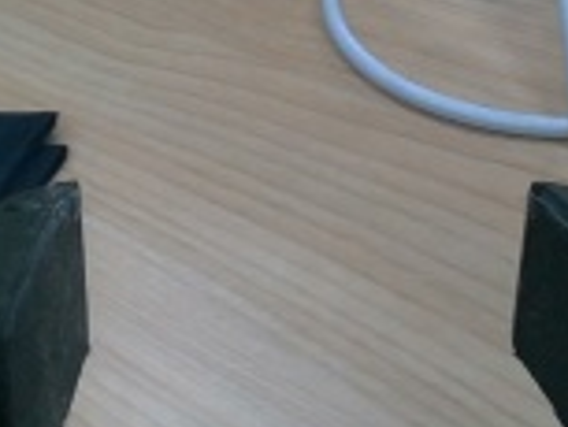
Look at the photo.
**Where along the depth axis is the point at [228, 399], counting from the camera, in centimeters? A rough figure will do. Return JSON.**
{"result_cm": 17}

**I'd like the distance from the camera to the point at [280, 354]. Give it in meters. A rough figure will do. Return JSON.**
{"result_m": 0.18}

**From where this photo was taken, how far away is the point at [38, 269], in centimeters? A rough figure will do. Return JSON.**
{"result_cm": 8}

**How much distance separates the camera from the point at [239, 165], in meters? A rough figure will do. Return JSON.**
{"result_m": 0.22}

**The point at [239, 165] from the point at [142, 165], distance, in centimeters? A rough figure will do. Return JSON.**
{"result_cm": 3}

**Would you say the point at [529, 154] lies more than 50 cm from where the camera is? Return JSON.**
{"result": false}

